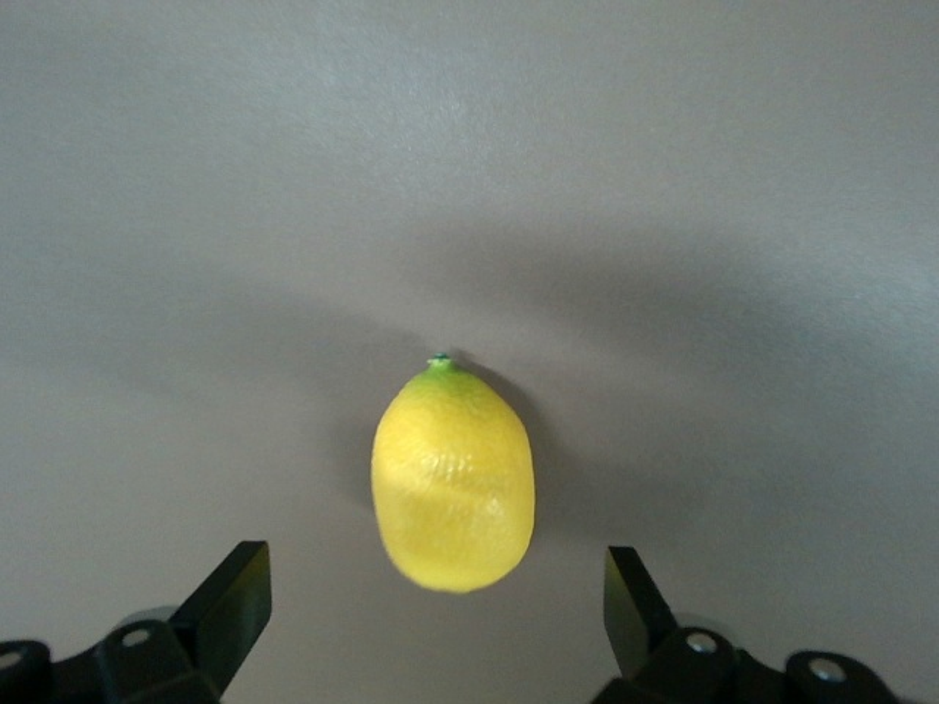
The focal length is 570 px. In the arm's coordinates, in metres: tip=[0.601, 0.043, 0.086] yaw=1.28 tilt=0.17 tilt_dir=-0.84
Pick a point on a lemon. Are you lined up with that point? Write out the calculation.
Lemon: pixel (452, 475)
Spot straight below the gripper: (451, 519)
Offset right in the image ≈ 0.000 m
Offset up in the image ≈ 0.015 m
Image right, in the arm's axes = (cos(yaw), sin(yaw)) = (cos(1.28), sin(1.28)) = (0.287, 0.958)
Image up, in the arm's axes = (-sin(yaw), cos(yaw)) = (-0.958, 0.287)
Move = offset right × image right + offset up × image up = 0.000 × (0.287, 0.958) + 0.015 × (-0.958, 0.287) = (-0.014, 0.004) m
Target = tip + move = (0.601, 0.043) + (-0.014, 0.004) = (0.587, 0.047) m
Length of the move = √((-0.014)² + 0.004²) = 0.015 m
Lined up (within 0.02 m)? 0.015 < 0.02, so yes
